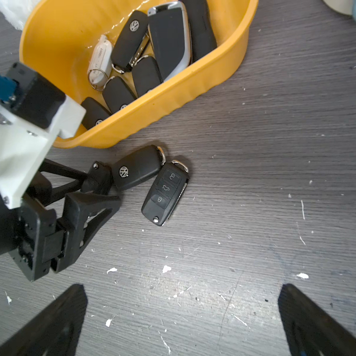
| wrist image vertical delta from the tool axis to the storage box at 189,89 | 0.074 meters up |
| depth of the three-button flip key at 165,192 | 0.214 meters |
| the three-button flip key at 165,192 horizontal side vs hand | left |
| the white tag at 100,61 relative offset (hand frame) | 0.113 meters to the left, 0.099 meters up and 0.219 meters forward |
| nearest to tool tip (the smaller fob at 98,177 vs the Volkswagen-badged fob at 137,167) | the Volkswagen-badged fob |
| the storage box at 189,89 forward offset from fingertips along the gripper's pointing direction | 0.141 meters |
